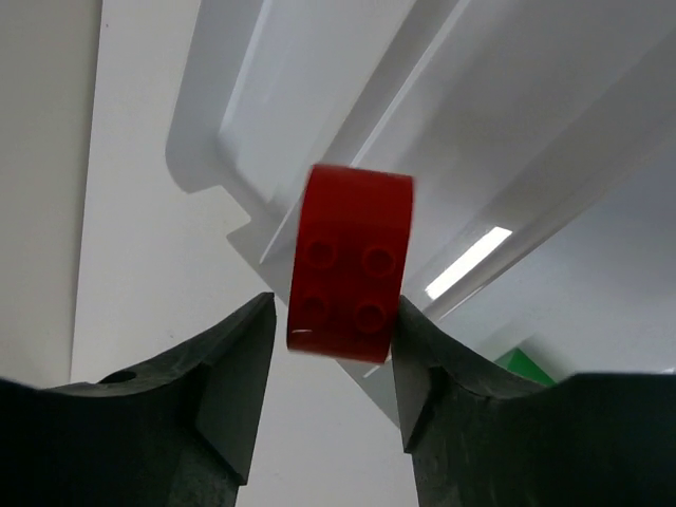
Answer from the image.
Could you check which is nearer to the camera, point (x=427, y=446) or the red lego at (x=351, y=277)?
Point (x=427, y=446) is in front.
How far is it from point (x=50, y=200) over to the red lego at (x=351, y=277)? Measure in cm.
Roughly 36.1 cm.
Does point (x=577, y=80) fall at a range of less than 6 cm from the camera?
no
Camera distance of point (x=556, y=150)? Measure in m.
It's 0.145 m away.
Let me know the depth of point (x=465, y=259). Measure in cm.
It's 18.2 cm away.
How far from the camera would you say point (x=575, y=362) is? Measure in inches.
About 6.8 in from the camera.
